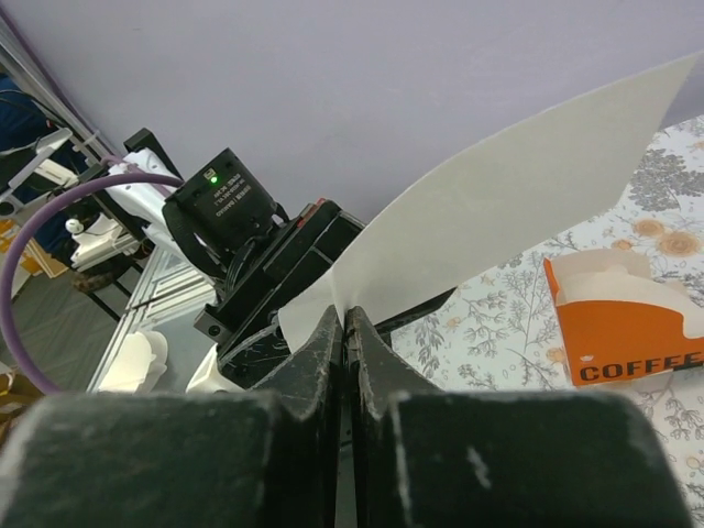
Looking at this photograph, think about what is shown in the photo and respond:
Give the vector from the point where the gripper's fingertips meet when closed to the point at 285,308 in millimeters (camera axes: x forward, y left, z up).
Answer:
(53, 28, -3)

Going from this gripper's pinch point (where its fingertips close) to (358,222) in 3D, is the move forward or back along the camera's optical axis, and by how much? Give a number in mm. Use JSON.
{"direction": "forward", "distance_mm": 62}

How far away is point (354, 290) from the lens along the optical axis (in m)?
0.15

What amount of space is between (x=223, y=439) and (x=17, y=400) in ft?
10.01

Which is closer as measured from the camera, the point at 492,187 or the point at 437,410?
the point at 437,410

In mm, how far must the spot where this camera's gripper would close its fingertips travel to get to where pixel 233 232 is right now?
153

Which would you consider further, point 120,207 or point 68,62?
point 68,62

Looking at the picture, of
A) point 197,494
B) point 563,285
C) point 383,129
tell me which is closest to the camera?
point 197,494

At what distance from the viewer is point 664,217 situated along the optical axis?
52.3 cm

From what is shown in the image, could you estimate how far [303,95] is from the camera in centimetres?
64.3

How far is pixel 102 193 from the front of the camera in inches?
18.26

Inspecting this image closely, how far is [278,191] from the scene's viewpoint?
29.68 inches

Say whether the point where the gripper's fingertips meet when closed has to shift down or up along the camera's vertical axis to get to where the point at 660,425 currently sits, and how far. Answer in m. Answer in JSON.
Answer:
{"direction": "down", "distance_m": 0.124}

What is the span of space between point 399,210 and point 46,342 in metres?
3.54

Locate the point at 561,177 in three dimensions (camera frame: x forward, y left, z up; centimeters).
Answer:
(13.3, -6.6, 2.7)

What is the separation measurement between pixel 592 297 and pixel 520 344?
0.508ft

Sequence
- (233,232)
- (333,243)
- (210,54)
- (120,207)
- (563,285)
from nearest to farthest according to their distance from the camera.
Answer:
(333,243) < (233,232) < (563,285) < (120,207) < (210,54)

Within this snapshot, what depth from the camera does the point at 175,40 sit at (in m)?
0.59

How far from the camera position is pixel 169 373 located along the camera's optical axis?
75.5 cm

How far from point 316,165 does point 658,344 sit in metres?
0.53

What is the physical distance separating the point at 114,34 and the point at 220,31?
0.14 meters

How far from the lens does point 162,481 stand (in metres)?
0.03

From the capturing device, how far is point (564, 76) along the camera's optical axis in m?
0.64

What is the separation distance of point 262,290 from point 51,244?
1.49 m

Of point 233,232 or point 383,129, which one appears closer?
point 233,232

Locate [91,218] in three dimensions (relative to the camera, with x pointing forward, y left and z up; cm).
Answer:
(126.9, 76.7, 14.0)

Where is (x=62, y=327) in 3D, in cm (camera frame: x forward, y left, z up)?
(300.1, 202.6, -43.4)
